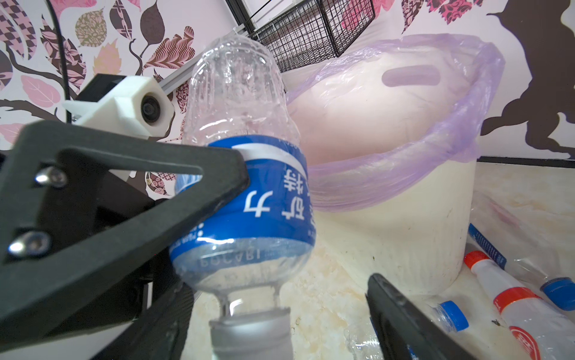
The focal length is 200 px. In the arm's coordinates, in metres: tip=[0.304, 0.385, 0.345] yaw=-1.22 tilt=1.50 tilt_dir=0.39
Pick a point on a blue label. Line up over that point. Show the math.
Blue label: at (249, 202)
Going straight down, the gripper lands at: (276, 285)
Gap right in the image ≈ 0.013 m, after correcting for the viewing angle (in raw pixels, the point is left of the landing spot)
Gap up in the image ≈ 0.002 m
Image right, in the arm's axes = (cos(yaw), sin(yaw)) = (cos(-1.22), sin(-1.22)) = (0.344, -0.939)
Image up, in the arm's axes = (-sin(yaw), cos(yaw)) = (0.939, 0.344)
Move = gap right * image right + gap up * image up = 0.013 * (0.344, -0.939) + 0.002 * (0.939, 0.344) = (0.006, -0.012) m
New position = tip + move = (0.304, 0.385) + (0.006, -0.012) = (0.310, 0.373) m
Distance to move = sqrt(0.006^2 + (-0.012)^2) = 0.013 m
Lined up already (within 0.02 m)? 0.013 < 0.02, so yes
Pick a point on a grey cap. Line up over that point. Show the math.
Grey cap: at (249, 337)
Going straight down, the gripper lands at: (276, 285)
Gap right in the image ≈ -0.002 m
Gap up in the image ≈ -0.024 m
Image right, in the arm's axes = (cos(yaw), sin(yaw)) = (cos(-1.22), sin(-1.22)) = (0.344, -0.939)
Image up, in the arm's axes = (-sin(yaw), cos(yaw)) = (0.939, 0.344)
Move = gap right * image right + gap up * image up = -0.002 * (0.344, -0.939) + (-0.024) * (0.939, 0.344) = (-0.023, -0.006) m
New position = tip + move = (0.304, 0.385) + (-0.023, -0.006) = (0.281, 0.379) m
Distance to move = sqrt((-0.023)^2 + (-0.006)^2) = 0.024 m
Lined up already (within 0.02 m)? 0.024 >= 0.02, so no
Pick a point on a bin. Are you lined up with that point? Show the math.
Bin: at (404, 233)
Going straight down, the gripper lands at: (276, 285)
Gap right in the image ≈ 0.084 m
Gap up in the image ≈ 0.096 m
Image right, in the arm's axes = (cos(yaw), sin(yaw)) = (cos(-1.22), sin(-1.22)) = (0.344, -0.939)
Image up, in the arm's axes = (-sin(yaw), cos(yaw)) = (0.939, 0.344)
Move = gap right * image right + gap up * image up = 0.084 * (0.344, -0.939) + 0.096 * (0.939, 0.344) = (0.119, -0.046) m
New position = tip + move = (0.304, 0.385) + (0.119, -0.046) = (0.423, 0.339) m
Distance to move = sqrt(0.119^2 + (-0.046)^2) = 0.128 m
Lined up (within 0.02 m)? 0.128 >= 0.02, so no
